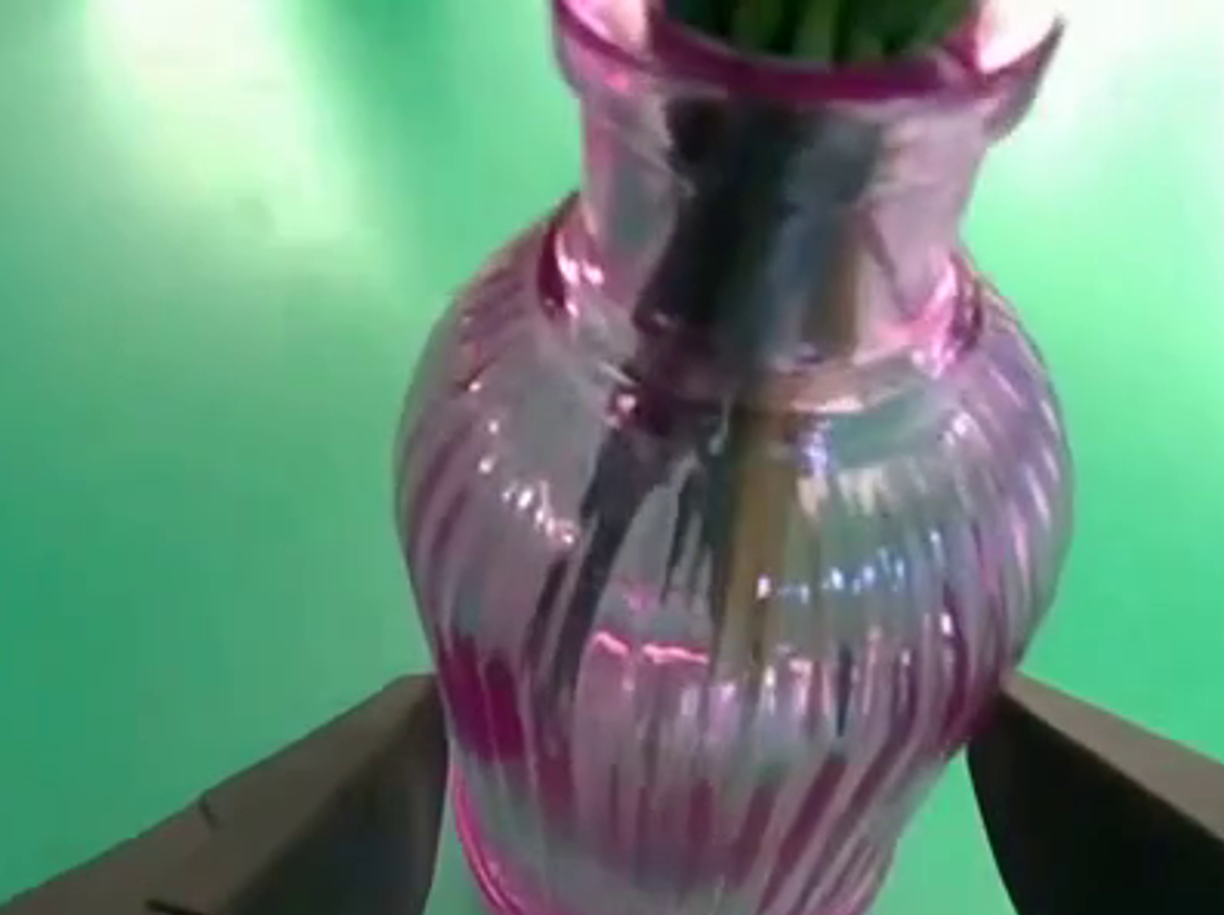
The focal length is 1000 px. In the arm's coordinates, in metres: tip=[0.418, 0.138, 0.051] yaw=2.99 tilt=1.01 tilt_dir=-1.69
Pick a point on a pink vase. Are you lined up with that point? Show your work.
Pink vase: pixel (729, 617)
Where the gripper would land, going straight down: (722, 717)
Gap right in the image ≈ -0.001 m
Gap up in the image ≈ -0.007 m (as if seen from straight overhead; perspective puts the point's pixel above the landing spot)
Image right, in the arm's axes = (cos(yaw), sin(yaw)) = (cos(2.99), sin(2.99)) = (-0.989, 0.151)
Image up, in the arm's axes = (-sin(yaw), cos(yaw)) = (-0.151, -0.989)
Move = gap right * image right + gap up * image up = -0.001 * (-0.989, 0.151) + (-0.007) * (-0.151, -0.989) = (0.002, 0.007) m
New position = tip + move = (0.418, 0.138) + (0.002, 0.007) = (0.420, 0.145) m
Length of the move = sqrt(0.002^2 + 0.007^2) = 0.007 m
Lined up (within 0.02 m)? 0.007 < 0.02, so yes
